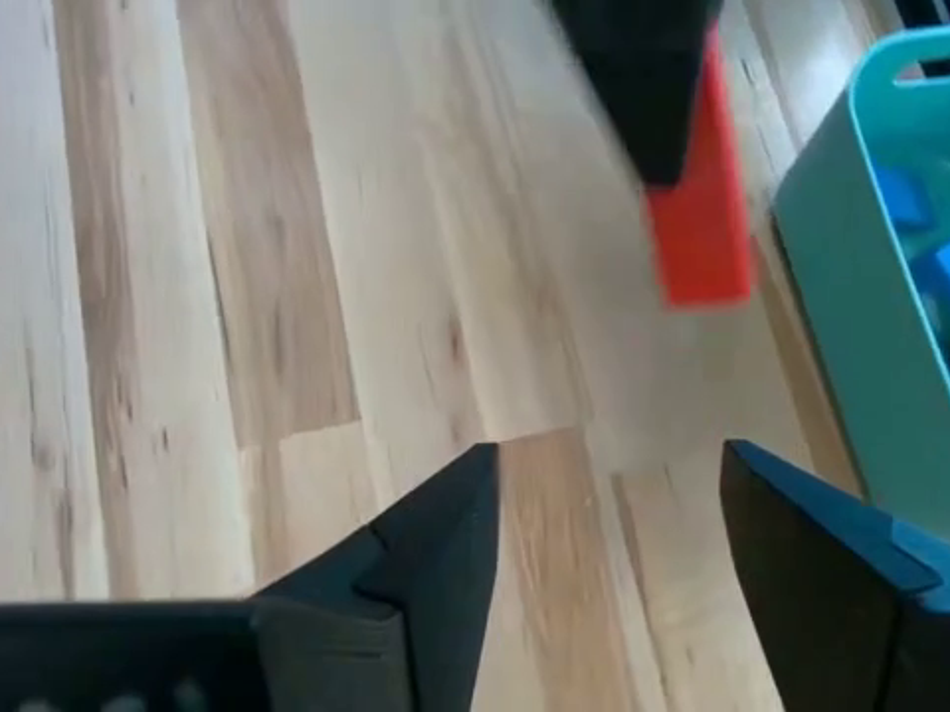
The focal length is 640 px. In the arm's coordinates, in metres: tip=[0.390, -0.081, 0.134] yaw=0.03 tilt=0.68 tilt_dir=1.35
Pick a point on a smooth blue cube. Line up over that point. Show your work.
Smooth blue cube: pixel (903, 190)
Where the gripper would land: (510, 516)
Gap right in the picture ≈ 0.182 m
Gap up in the picture ≈ 0.152 m
Picture right, in the arm's axes = (cos(yaw), sin(yaw)) = (cos(0.03), sin(0.03)) = (1.000, 0.030)
Picture up, in the arm's axes = (-sin(yaw), cos(yaw)) = (-0.030, 1.000)
Move = gap right * picture right + gap up * picture up = 0.182 * (1.000, 0.030) + 0.152 * (-0.030, 1.000) = (0.177, 0.157) m
Goal = tip + move = (0.390, -0.081) + (0.177, 0.157) = (0.567, 0.076) m
Length of the move = sqrt(0.177^2 + 0.157^2) = 0.237 m
Lined up to begin with (within 0.02 m)? 0.237 >= 0.02, so no
